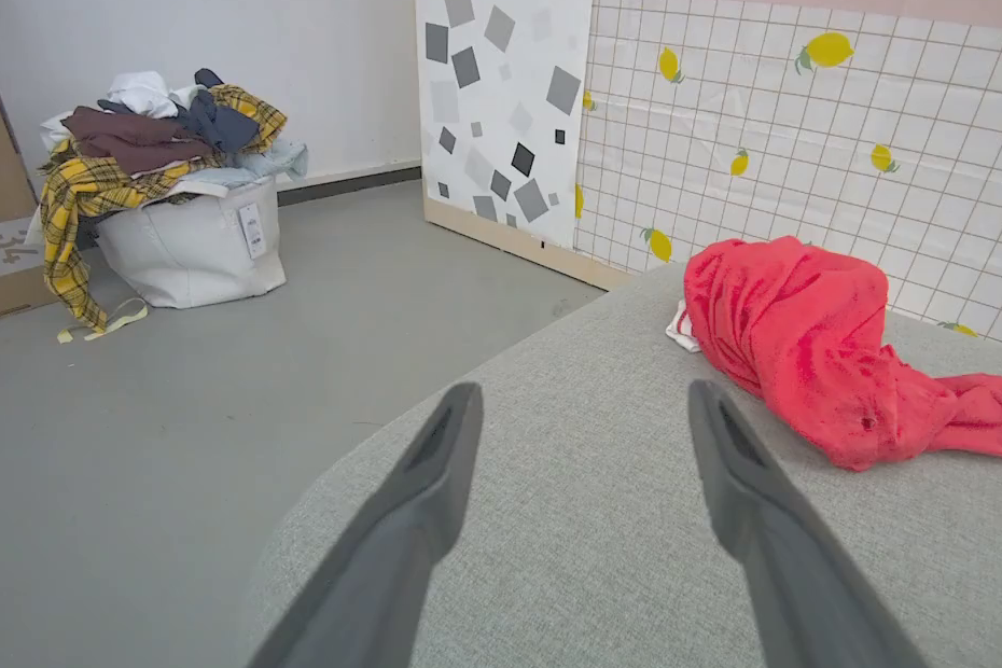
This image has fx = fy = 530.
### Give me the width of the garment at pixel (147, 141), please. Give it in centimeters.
It's about 10.9 centimeters across.

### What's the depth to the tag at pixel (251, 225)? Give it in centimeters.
Estimated at 113.0 centimeters.

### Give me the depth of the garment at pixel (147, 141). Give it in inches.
37.3 inches or so.

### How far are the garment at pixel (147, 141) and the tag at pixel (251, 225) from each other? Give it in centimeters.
About 23.5 centimeters apart.

